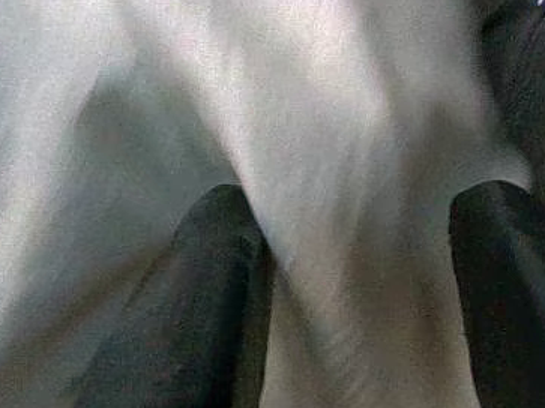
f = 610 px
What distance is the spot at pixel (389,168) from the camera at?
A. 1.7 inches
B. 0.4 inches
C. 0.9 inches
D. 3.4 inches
D.
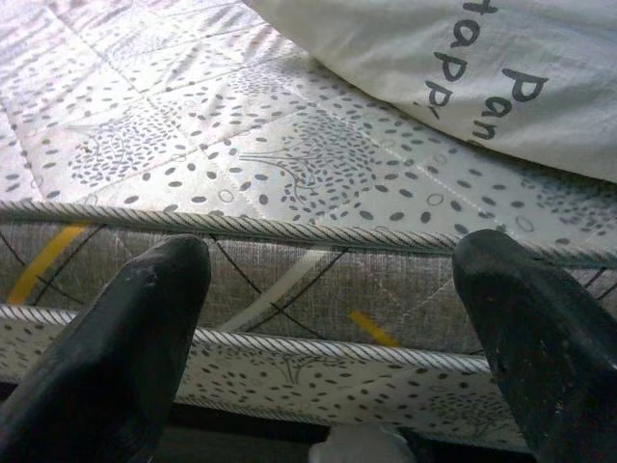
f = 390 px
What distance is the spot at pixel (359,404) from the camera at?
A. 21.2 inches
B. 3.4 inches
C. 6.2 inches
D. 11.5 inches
D.
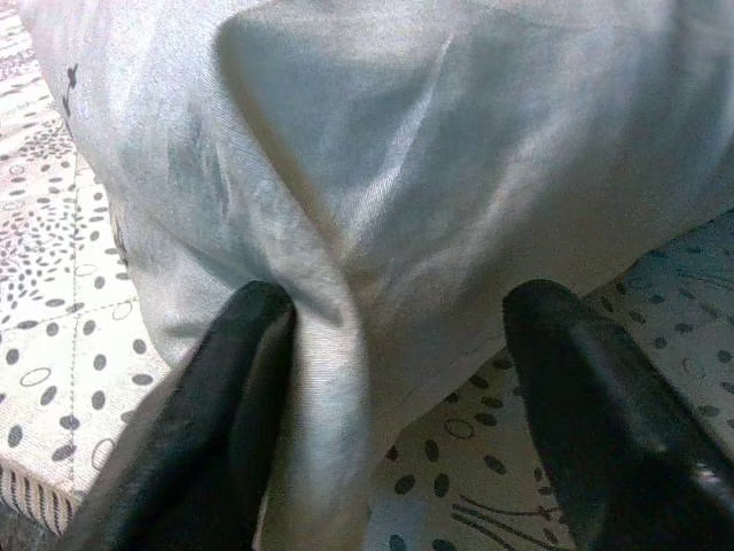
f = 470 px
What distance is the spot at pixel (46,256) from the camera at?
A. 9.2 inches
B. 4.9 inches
A.
